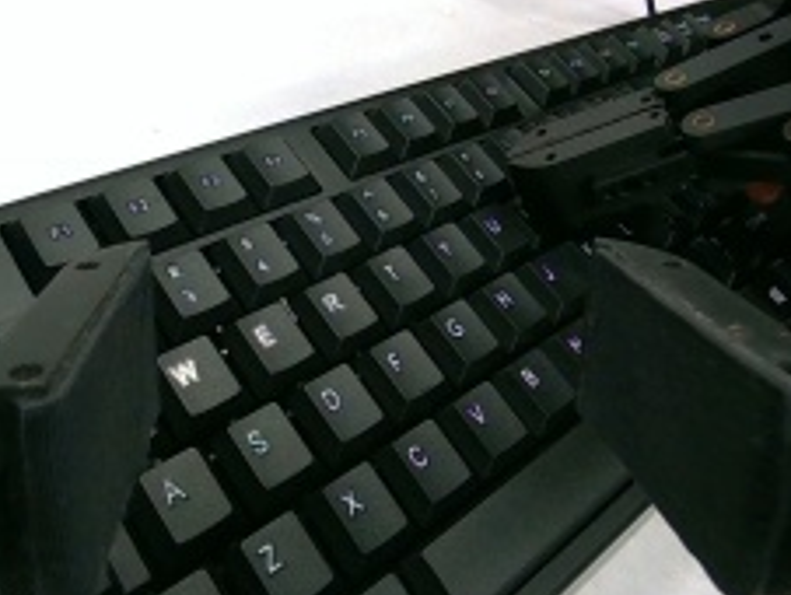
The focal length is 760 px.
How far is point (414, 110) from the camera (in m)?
0.218
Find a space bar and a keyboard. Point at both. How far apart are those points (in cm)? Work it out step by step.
Space bar: at (474, 565), depth ≈ 14.6 cm
Keyboard: at (386, 495), depth ≈ 14.7 cm
Gap in the image plane ≈ 2.1 cm
Depth gap = 14.7 - 14.6 = 0.1 cm
Total distance = √(gap in the image plane² + depth gap²) = √(2.1² + 0.1²) = 2.1 cm
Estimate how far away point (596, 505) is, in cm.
16.4
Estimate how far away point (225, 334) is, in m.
0.159
